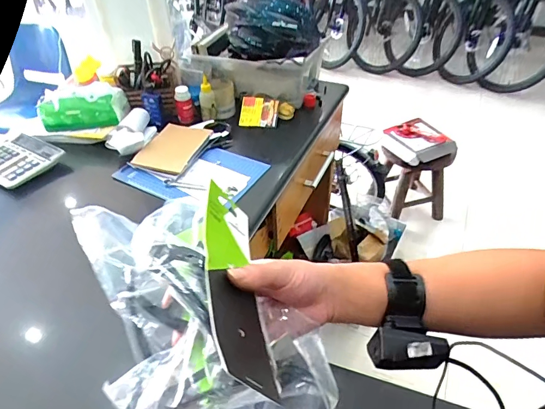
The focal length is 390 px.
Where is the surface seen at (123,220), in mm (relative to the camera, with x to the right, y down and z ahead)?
(-131, 14, 347)

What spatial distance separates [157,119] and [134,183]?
26.1 cm

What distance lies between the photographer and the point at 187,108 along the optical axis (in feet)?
3.642

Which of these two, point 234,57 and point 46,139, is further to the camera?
point 234,57

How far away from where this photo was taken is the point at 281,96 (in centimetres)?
121.0

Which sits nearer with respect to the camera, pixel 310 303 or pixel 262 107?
pixel 310 303

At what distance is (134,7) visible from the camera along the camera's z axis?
3.326 feet

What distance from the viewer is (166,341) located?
316mm

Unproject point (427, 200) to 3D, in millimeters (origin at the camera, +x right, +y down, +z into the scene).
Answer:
(836, -19, 2117)

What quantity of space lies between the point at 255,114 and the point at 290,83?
140 millimetres

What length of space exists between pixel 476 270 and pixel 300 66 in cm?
82.4

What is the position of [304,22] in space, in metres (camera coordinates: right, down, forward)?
(0.086, -0.491, 1.061)

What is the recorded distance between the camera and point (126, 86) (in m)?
1.082

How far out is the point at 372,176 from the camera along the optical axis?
185.2 centimetres

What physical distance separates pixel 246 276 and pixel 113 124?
881mm

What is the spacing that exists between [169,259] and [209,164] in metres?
0.688

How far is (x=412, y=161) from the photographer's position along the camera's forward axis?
1.801 m

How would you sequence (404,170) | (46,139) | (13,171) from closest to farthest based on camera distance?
(13,171) → (46,139) → (404,170)

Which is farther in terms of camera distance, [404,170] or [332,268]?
[404,170]

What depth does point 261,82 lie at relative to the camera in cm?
116.7

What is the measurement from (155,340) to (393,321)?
221 millimetres

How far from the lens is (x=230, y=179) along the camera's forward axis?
0.939 m

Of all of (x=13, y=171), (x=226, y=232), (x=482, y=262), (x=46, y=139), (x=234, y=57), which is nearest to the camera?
(x=226, y=232)
